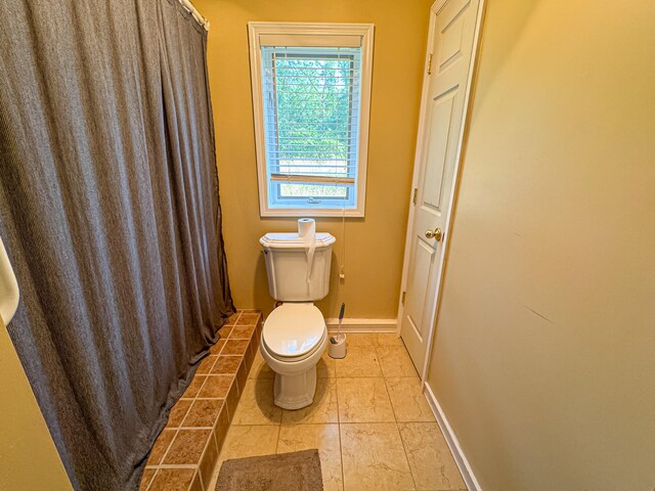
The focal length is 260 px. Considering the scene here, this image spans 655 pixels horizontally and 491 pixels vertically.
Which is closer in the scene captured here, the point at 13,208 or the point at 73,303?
the point at 13,208

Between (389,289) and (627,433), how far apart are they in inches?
56.5

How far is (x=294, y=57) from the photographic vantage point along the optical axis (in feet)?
5.14

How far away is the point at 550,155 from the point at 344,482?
140 cm

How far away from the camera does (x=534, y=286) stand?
29.5 inches

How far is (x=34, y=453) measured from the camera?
40cm

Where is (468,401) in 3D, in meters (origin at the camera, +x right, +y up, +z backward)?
(0.58, -0.65, -1.07)

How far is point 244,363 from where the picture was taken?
1.53 metres

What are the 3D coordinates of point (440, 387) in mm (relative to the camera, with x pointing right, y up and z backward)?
(579, -725, -1327)

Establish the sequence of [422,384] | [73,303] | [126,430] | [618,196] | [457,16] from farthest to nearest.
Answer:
[422,384]
[457,16]
[126,430]
[73,303]
[618,196]

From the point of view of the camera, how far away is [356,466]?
114cm

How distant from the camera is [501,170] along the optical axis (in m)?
0.90

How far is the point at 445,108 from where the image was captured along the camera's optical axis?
4.24 ft

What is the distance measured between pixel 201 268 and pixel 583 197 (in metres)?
1.57

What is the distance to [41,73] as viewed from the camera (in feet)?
2.07

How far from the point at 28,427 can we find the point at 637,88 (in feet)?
4.00

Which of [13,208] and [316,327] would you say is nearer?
[13,208]

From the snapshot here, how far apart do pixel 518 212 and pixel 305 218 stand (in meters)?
1.20

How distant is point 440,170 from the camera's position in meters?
1.34

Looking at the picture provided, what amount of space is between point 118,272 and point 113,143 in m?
0.42

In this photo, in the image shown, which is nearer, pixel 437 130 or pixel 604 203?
pixel 604 203

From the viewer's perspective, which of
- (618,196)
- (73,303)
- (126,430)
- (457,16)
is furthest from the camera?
(457,16)

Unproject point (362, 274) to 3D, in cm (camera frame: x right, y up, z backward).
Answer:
(26, -21, -191)
